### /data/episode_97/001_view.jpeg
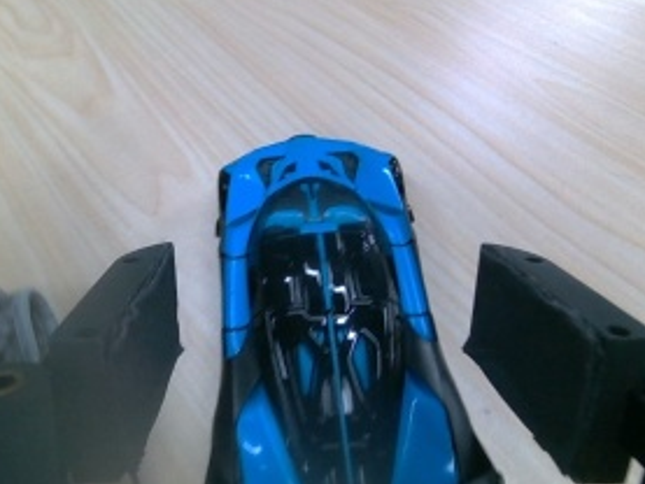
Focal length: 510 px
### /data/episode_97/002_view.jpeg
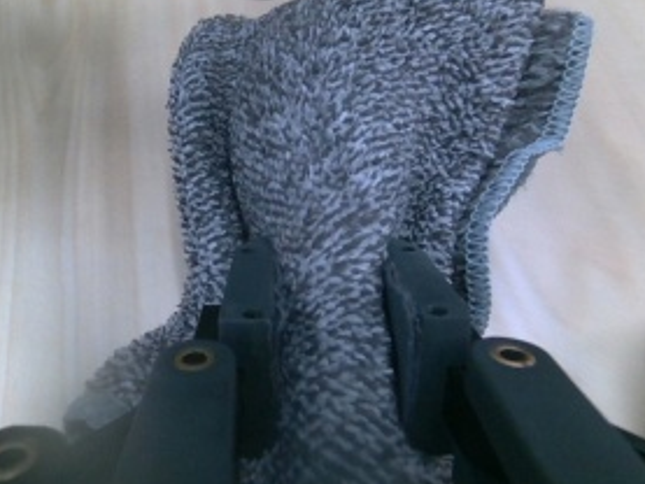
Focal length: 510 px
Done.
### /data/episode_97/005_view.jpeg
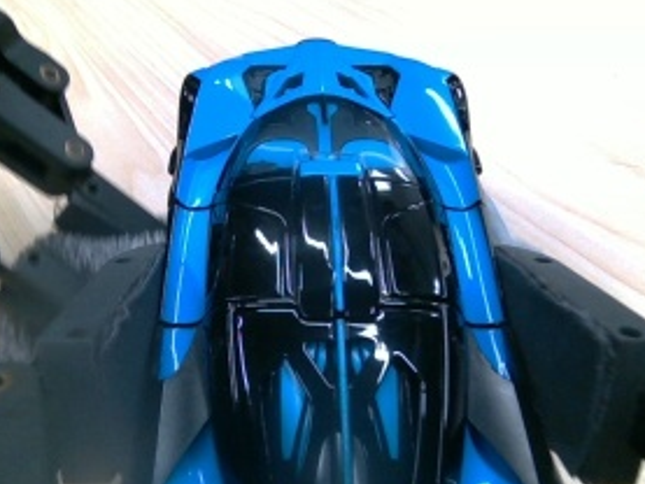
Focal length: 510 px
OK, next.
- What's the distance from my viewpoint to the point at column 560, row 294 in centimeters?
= 7.5
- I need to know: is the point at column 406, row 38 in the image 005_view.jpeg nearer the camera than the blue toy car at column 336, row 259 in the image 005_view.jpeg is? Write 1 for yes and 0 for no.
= 0
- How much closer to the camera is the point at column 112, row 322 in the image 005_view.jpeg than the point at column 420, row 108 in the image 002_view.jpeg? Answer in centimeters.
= 3.5
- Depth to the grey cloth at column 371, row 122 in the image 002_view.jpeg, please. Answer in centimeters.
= 9.7
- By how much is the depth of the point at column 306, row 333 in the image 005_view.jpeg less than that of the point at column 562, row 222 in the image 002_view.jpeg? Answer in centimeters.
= 9.8
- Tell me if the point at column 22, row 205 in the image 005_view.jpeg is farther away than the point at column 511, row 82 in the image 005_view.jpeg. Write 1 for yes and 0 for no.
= 0
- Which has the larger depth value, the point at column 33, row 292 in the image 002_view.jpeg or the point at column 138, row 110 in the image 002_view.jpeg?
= point at column 138, row 110 in the image 002_view.jpeg
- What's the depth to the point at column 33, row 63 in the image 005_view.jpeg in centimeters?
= 12.7
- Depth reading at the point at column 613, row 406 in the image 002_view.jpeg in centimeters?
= 14.7
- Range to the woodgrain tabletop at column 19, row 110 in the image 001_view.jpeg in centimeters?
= 24.1
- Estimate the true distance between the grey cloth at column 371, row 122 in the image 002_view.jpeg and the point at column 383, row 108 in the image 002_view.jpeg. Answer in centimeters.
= 0.4
